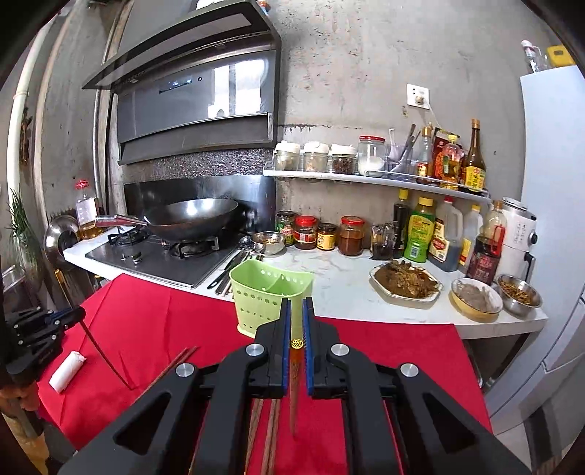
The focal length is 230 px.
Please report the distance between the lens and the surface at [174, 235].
639 millimeters
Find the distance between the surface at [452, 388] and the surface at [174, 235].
814 millimeters
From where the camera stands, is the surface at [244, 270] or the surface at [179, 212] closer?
the surface at [244, 270]
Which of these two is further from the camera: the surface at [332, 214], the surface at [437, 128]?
the surface at [332, 214]
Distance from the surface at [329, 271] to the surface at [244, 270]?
342 millimeters
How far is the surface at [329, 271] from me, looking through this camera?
699 millimeters
